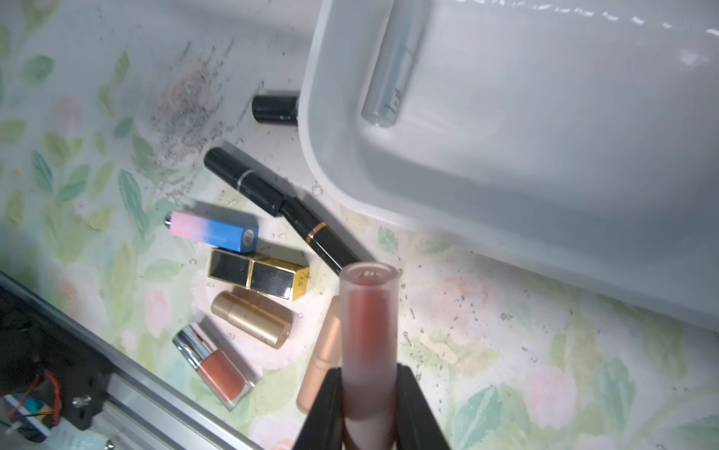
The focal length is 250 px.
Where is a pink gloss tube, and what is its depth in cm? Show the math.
Pixel: (365, 389)
Opposite edges: (342, 356), (396, 356)
Apparent size = 396 − 342 = 54 px
Physical size ≈ 1.6 cm
Distance from the camera = focal length × physical size ÷ apparent size = 250 × 1.6 ÷ 54 = 7.4 cm
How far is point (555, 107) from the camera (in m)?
0.161
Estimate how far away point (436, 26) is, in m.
0.174
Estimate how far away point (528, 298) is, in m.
0.168
